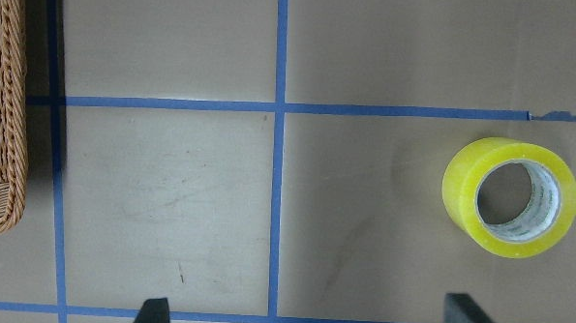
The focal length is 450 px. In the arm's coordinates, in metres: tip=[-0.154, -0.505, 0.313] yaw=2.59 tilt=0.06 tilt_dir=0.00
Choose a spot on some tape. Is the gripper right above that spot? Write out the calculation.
Tape: at (544, 221)
Spot straight below the gripper: (295, 160)
Error right in the image ≈ 0.240 m
Error up in the image ≈ -0.053 m
Image right, in the arm's axes = (cos(yaw), sin(yaw)) = (cos(2.59), sin(2.59)) = (-0.852, 0.524)
Image up, in the arm's axes = (-sin(yaw), cos(yaw)) = (-0.524, -0.852)
Move = error right × image right + error up × image up = 0.240 × (-0.852, 0.524) + (-0.053) × (-0.524, -0.852) = (-0.177, 0.171) m
Target = tip + move = (-0.154, -0.505) + (-0.177, 0.171) = (-0.331, -0.334) m
Distance to move = √((-0.177)² + 0.171²) = 0.246 m
Lined up (within 0.02 m)? 0.246 ≥ 0.02, so no
